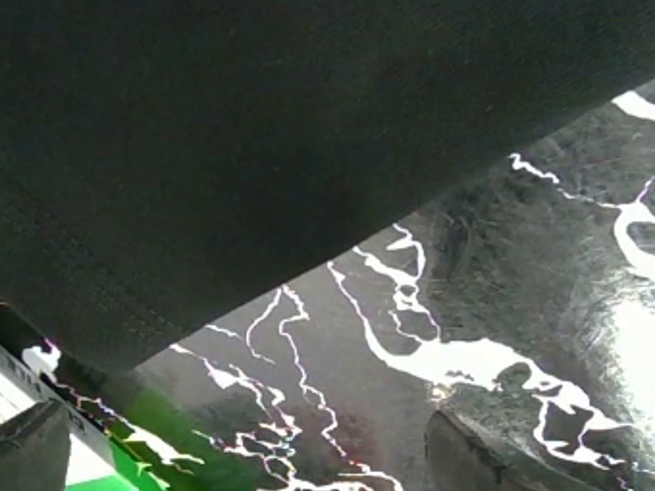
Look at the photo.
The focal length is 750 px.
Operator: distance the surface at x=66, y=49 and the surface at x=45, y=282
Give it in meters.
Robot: 0.054 m
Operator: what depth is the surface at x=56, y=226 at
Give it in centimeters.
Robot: 15.5 cm
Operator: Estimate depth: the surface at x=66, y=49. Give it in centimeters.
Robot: 13.3 cm
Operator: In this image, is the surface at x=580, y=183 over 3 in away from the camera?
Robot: yes
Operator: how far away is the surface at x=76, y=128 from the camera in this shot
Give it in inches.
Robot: 5.6 in
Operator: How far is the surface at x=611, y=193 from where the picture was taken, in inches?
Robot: 5.5 in
